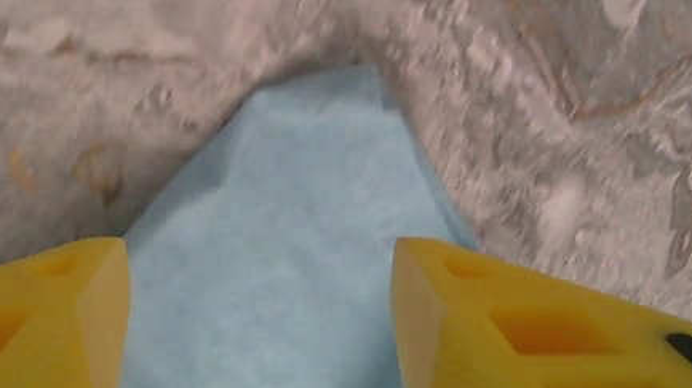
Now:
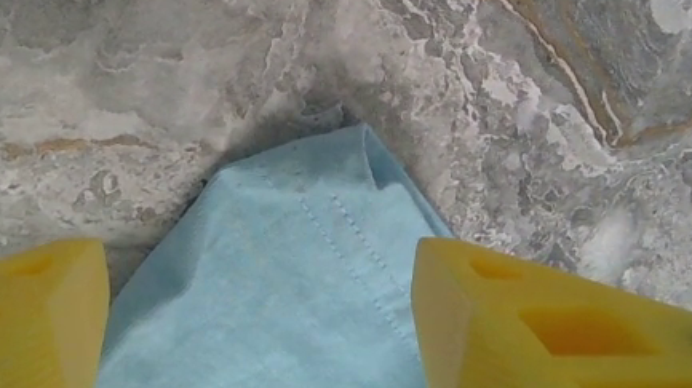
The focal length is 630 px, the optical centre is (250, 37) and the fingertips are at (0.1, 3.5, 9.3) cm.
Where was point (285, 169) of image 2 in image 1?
[306, 100]
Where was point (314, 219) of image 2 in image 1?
[325, 147]
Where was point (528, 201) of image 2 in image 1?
[499, 157]
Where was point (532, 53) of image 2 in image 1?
[508, 29]
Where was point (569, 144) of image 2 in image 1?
[535, 111]
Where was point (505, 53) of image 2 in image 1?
[486, 26]
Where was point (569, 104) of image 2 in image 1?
[535, 76]
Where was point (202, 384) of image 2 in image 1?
[220, 285]
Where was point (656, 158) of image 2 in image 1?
[605, 134]
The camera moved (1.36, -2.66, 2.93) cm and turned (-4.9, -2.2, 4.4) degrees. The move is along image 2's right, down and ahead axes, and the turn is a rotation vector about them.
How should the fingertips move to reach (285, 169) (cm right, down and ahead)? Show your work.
Same point in image 1: (306, 100)
Lens distortion: small
With the camera's turn undone = (306, 100) rotated by (4.9, 2.2, -4.4) degrees = (333, 41)
Shift in y = 41 - 169 = -128 px
Pixels from centre = 41 - 37 = 4 px
Depth = (focal length * move down - pixels from centre * move ahead) / shift = (630 * (-2.66) - 4 * 2.93) / (-128) = (-1675.8 - 11.72) / (-128) = -1687.52 / (-128) = 13.2 cm
Right of the camera = (x - centre x) * depth / focal length = (285 - 250) * 13.2 / 630 = 0.7 cm
Down from the camera = (y - centre y) * depth / focal length = (169 - 37) * 13.2 / 630 = 2.8 cm
From the fingertips = (right, down, depth) - fingertips = (0.7, 2.8, 13.2) - (0.1, 3.5, 9.3) = (0.6, -0.7, 3.9) cm
Between the fingers? no
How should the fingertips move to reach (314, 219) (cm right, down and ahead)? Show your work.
Same point in image 1: (325, 147)
Lens distortion: small
With the camera's turn undone = (325, 147) rotated by (4.9, 2.2, -4.4) degrees = (355, 86)
Shift in y = 86 - 219 = -133 px
Pixels from centre = 86 - 37 = 49 px
Depth = (focal length * move down - pixels from centre * move ahead) / shift = (630 * (-2.66) - 49 * 2.93) / (-133) = (-1675.8 - 143.57) / (-133) = -1819.37 / (-133) = 13.7 cm
Right of the camera = (x - centre x) * depth / focal length = (314 - 250) * 13.7 / 630 = 1.4 cm
Down from the camera = (y - centre y) * depth / focal length = (219 - 37) * 13.7 / 630 = 4.0 cm
From the fingertips = (right, down, depth) - fingertips = (1.4, 4.0, 13.7) - (0.1, 3.5, 9.3) = (1.3, 0.5, 4.4) cm
Between the fingers? no
